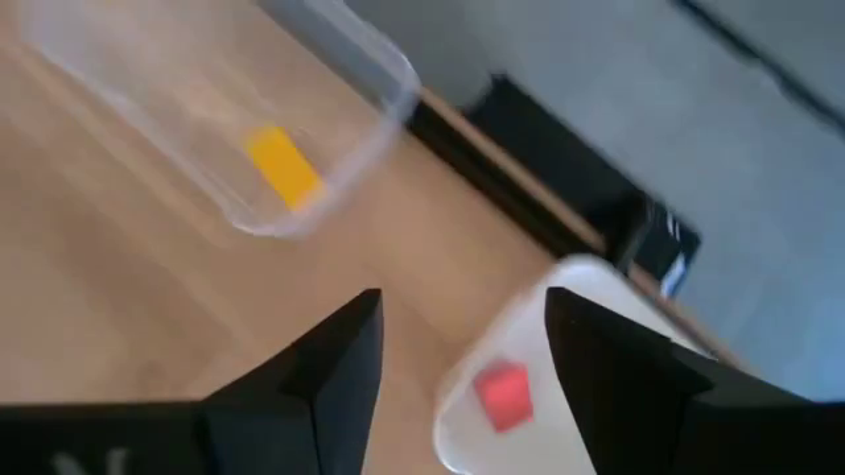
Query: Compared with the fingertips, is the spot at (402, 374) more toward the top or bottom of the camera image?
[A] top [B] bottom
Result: [B] bottom
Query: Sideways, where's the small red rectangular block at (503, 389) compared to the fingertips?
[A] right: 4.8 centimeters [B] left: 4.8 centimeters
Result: [A] right: 4.8 centimeters
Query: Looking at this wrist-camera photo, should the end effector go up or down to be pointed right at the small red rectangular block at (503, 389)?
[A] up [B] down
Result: [B] down
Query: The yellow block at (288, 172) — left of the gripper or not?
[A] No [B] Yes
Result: [B] Yes
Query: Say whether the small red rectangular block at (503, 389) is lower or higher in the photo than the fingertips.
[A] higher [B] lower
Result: [B] lower
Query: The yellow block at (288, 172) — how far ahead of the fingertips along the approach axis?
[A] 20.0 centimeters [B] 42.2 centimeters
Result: [A] 20.0 centimeters
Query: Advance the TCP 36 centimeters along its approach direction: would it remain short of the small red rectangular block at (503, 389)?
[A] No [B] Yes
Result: [A] No
